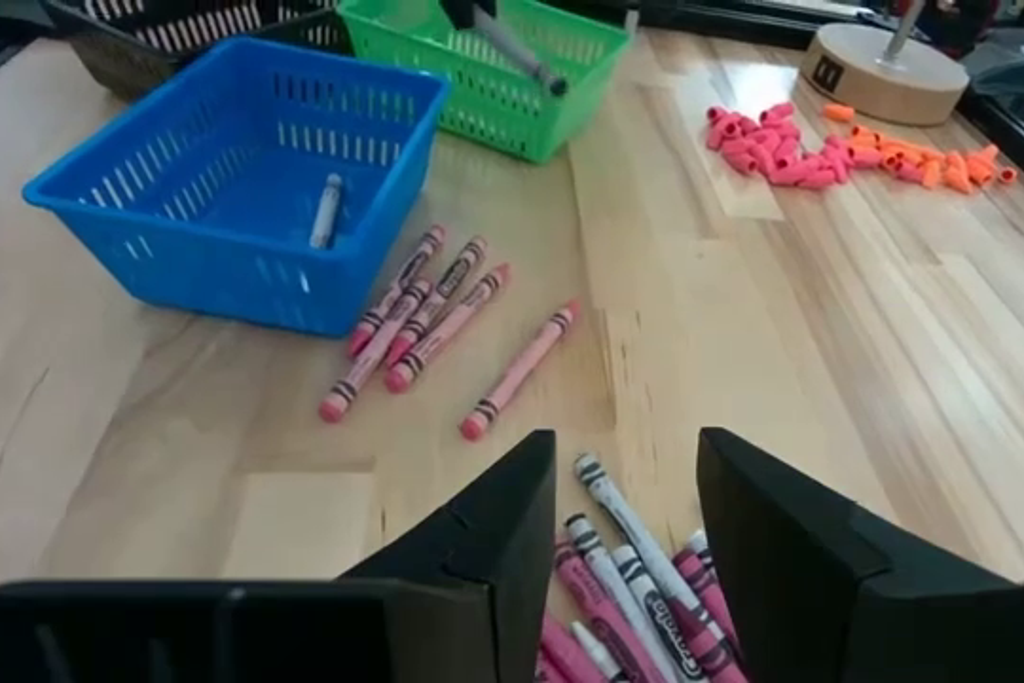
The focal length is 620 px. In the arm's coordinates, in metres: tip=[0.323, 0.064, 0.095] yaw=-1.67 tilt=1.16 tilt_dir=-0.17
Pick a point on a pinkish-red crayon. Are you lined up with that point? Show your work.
Pinkish-red crayon: pixel (611, 628)
Going straight down, the gripper lands at: (558, 651)
Error right in the image ≈ 0.016 m
Error up in the image ≈ 0.008 m
Image right, in the arm's axes = (cos(yaw), sin(yaw)) = (cos(-1.67), sin(-1.67)) = (-0.099, -0.995)
Image up, in the arm's axes = (-sin(yaw), cos(yaw)) = (0.995, -0.099)
Move = error right × image right + error up × image up = 0.016 × (-0.099, -0.995) + 0.008 × (0.995, -0.099) = (0.006, -0.017) m
Target = tip + move = (0.323, 0.064) + (0.006, -0.017) = (0.329, 0.047) m
Length of the move = √(0.006² + (-0.017)²) = 0.018 m
Lined up (within 0.02 m)? 0.018 < 0.02, so yes
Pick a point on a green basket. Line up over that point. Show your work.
Green basket: pixel (501, 112)
Going straight down, the gripper lands at: (558, 651)
Error right in the image ≈ -0.044 m
Error up in the image ≈ 0.285 m
Image right, in the arm's axes = (cos(yaw), sin(yaw)) = (cos(-1.67), sin(-1.67)) = (-0.099, -0.995)
Image up, in the arm's axes = (-sin(yaw), cos(yaw)) = (0.995, -0.099)
Move = error right × image right + error up × image up = -0.044 × (-0.099, -0.995) + 0.285 × (0.995, -0.099) = (0.288, 0.016) m
Target = tip + move = (0.323, 0.064) + (0.288, 0.016) = (0.611, 0.080) m
Length of the move = √(0.288² + 0.016²) = 0.288 m
Lined up to begin with (within 0.02 m)? 0.288 ≥ 0.02, so no
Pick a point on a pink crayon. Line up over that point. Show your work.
Pink crayon: pixel (469, 258)
Going straight down, the gripper lands at: (558, 651)
Error right in the image ≈ -0.048 m
Error up in the image ≈ 0.177 m
Image right, in the arm's axes = (cos(yaw), sin(yaw)) = (cos(-1.67), sin(-1.67)) = (-0.099, -0.995)
Image up, in the arm's axes = (-sin(yaw), cos(yaw)) = (0.995, -0.099)
Move = error right × image right + error up × image up = -0.048 × (-0.099, -0.995) + 0.177 × (0.995, -0.099) = (0.181, 0.030) m
Target = tip + move = (0.323, 0.064) + (0.181, 0.030) = (0.504, 0.094) m
Length of the move = √(0.181² + 0.030²) = 0.183 m
Lined up to begin with (within 0.02 m)? 0.183 ≥ 0.02, so no
